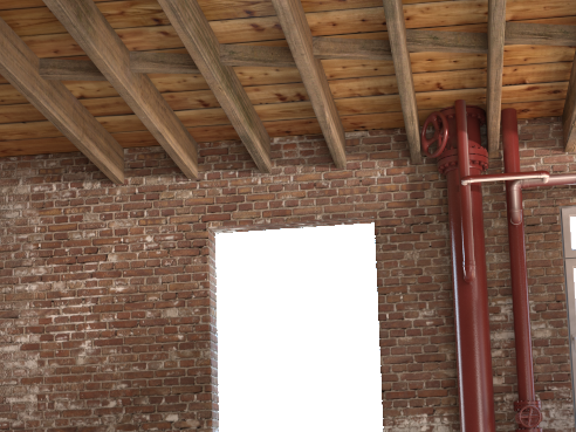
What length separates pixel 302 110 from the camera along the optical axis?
25.4 feet

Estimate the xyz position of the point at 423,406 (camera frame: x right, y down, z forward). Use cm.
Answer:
(100, 141, 753)

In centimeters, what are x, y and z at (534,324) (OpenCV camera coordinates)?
(183, 80, 752)

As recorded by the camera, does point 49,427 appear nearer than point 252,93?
No

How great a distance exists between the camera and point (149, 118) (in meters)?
7.17

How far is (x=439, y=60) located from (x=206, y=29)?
158 centimetres

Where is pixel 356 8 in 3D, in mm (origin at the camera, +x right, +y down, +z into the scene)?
(409, -1225, 6310)

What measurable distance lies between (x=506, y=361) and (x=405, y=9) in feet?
8.98

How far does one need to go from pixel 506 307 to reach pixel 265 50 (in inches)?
102

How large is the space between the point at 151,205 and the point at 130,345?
1.11 meters

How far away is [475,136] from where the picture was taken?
7.67m

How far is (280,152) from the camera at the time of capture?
820 cm

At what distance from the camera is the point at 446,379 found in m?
7.54

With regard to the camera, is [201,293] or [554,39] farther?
[201,293]

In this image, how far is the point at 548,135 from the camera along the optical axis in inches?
310

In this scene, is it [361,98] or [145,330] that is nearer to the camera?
[361,98]

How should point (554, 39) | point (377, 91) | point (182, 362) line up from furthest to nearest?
point (182, 362)
point (377, 91)
point (554, 39)

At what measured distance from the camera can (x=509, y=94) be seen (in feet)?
24.5

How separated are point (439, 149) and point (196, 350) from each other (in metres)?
2.39

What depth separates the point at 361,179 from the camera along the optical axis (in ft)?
26.4

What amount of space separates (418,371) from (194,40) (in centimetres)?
301

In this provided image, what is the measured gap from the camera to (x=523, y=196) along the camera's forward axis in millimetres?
7780

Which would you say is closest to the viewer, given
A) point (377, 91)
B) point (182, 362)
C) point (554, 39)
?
point (554, 39)
